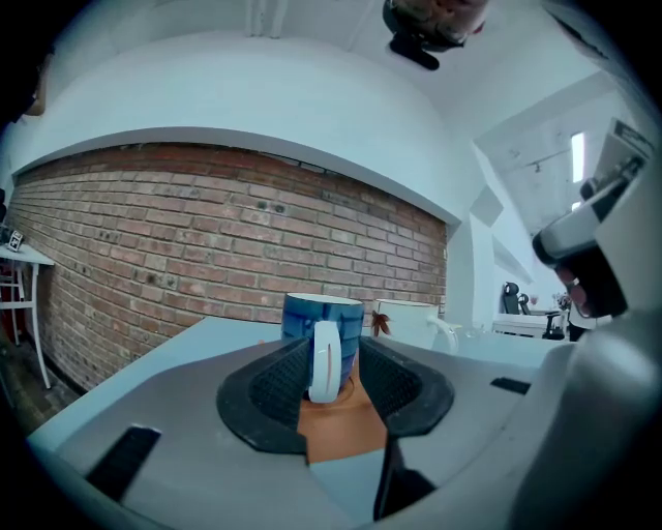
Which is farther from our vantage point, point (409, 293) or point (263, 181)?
point (409, 293)

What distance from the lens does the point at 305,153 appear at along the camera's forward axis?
1.746ft

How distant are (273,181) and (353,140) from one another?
15.11 inches

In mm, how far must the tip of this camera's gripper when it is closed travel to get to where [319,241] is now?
529

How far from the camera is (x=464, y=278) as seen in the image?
0.776 m

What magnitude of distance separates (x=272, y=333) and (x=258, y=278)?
19.9 cm

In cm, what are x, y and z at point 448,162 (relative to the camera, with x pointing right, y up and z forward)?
(82.6, 73.1, 85.5)

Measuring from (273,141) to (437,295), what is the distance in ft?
3.729

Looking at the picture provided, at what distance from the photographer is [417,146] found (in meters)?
0.734

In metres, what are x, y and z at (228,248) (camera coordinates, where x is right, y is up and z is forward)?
(-0.373, 0.051, 0.491)

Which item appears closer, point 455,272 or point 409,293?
point 409,293

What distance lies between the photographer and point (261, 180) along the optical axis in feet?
1.811

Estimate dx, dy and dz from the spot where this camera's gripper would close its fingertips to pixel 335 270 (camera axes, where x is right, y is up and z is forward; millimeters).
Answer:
(1, 24, 518)

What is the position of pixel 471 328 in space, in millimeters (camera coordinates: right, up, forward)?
(726, -345, 630)

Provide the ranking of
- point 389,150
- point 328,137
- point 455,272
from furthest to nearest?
point 455,272 → point 389,150 → point 328,137

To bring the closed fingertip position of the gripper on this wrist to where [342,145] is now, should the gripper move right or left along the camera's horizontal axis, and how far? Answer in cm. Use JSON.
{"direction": "right", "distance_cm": 3.0}

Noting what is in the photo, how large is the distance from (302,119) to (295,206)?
0.373 metres

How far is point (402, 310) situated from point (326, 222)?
0.542 m

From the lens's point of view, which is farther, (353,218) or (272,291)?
(353,218)

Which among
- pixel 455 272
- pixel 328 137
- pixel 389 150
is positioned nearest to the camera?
pixel 328 137

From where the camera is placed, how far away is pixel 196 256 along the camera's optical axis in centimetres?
44.5

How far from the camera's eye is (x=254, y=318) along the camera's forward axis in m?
0.501

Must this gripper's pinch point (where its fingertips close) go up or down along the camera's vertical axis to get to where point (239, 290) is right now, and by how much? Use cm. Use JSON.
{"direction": "down", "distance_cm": 4.1}

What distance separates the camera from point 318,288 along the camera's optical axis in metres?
0.595

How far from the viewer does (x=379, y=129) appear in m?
0.636

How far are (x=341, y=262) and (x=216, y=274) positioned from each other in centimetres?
47.5

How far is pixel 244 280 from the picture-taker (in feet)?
1.649
